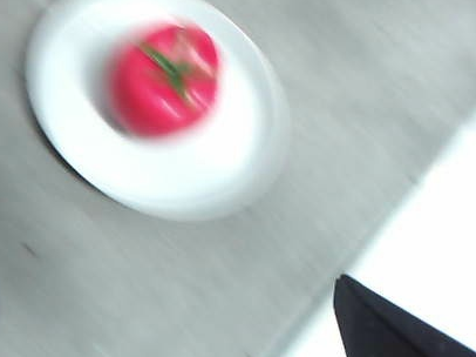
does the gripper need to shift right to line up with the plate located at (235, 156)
yes
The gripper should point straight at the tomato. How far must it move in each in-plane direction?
The in-plane displacement between the gripper axis and the tomato amounts to 0.3 cm left and 0.1 cm up.
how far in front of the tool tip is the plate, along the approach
Projected onto the approach axis, the distance from the fingertips to the plate comes to 26.7 cm.
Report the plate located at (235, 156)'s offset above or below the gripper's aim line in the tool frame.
The TCP, moving up or down in the end effector's frame to center on the plate located at (235, 156), needs to go 6.1 cm down.
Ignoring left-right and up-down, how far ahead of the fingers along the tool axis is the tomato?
The approach-axis offset between the TCP and the tomato is 24.6 cm.
